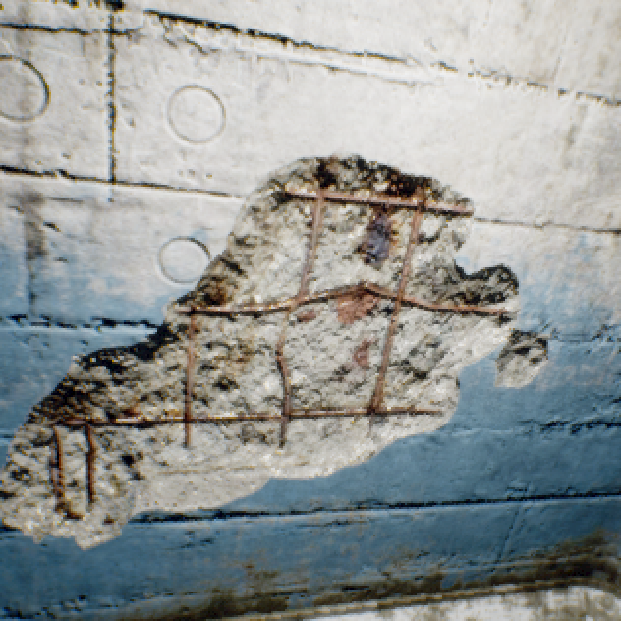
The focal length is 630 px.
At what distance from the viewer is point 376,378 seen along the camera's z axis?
1742 mm

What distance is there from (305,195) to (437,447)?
92cm

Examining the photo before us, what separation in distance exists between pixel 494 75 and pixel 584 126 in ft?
0.94

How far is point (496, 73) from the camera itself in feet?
4.60

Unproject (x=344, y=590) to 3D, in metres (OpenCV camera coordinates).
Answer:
(0.13, 0.97, 2.14)

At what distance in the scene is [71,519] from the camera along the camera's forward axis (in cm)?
178

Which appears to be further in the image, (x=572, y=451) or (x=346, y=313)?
(x=572, y=451)

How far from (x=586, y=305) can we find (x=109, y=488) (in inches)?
56.3

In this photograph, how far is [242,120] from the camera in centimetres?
136

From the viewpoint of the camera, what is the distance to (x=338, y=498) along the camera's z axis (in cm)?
193

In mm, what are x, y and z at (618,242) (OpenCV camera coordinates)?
(867, -190, 1675)

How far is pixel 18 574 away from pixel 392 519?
1087 mm

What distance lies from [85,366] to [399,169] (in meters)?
0.88

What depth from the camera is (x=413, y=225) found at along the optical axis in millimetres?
1542

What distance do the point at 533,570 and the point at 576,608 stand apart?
0.28 metres

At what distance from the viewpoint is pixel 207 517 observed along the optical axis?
6.12 ft

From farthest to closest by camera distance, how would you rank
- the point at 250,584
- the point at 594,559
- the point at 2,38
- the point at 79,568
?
the point at 594,559, the point at 250,584, the point at 79,568, the point at 2,38

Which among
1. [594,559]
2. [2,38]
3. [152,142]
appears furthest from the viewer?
[594,559]

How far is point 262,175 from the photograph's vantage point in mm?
1425

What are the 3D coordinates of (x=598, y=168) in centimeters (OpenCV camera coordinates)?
(75, -37, 156)

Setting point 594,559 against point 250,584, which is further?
point 594,559

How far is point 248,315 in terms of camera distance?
1580 mm
